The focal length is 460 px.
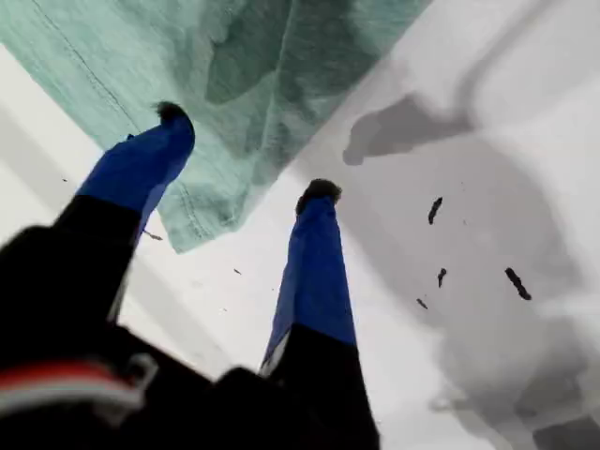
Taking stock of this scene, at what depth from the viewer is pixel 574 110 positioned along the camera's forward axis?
0.127m

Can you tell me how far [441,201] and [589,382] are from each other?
10.0cm

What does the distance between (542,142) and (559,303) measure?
6.5 cm

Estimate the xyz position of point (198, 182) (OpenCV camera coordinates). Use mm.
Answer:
(-41, -18, 194)

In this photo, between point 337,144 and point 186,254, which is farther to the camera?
point 186,254

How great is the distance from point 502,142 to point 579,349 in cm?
9.2

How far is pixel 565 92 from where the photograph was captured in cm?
12.5

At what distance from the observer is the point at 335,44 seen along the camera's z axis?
0.444ft

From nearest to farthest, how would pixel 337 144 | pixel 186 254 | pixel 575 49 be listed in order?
pixel 575 49
pixel 337 144
pixel 186 254

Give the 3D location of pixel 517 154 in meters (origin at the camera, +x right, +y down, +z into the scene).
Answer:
(0.067, -0.022, 0.140)

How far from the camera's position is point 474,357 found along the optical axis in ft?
0.653

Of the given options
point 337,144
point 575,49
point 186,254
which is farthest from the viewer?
point 186,254

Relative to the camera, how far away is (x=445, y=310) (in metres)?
0.188

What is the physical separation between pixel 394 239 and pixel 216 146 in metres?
0.078

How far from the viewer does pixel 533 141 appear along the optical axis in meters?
0.136

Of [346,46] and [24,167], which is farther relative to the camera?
[24,167]

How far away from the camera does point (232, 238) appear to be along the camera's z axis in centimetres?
20.9

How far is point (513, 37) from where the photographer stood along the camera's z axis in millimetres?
122

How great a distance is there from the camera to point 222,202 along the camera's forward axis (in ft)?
0.641

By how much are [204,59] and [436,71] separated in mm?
76

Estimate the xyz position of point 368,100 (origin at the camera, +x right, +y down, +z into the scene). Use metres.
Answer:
(0.023, -0.040, 0.146)

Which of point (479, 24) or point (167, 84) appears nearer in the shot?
point (479, 24)

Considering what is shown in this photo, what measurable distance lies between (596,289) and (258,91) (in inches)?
5.22
